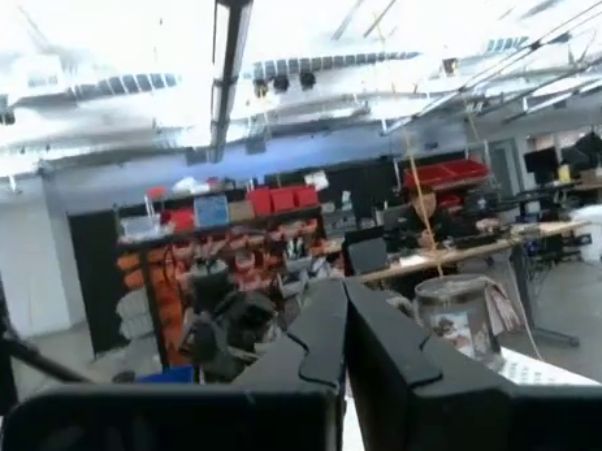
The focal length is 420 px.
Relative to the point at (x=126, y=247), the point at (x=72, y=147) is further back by 1.8 metres.
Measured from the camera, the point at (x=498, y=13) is 4.1 metres away.
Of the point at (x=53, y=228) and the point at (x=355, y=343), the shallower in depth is the point at (x=355, y=343).
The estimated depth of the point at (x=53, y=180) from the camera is 4.6 metres.
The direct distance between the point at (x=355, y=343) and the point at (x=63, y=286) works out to 5.3 metres.
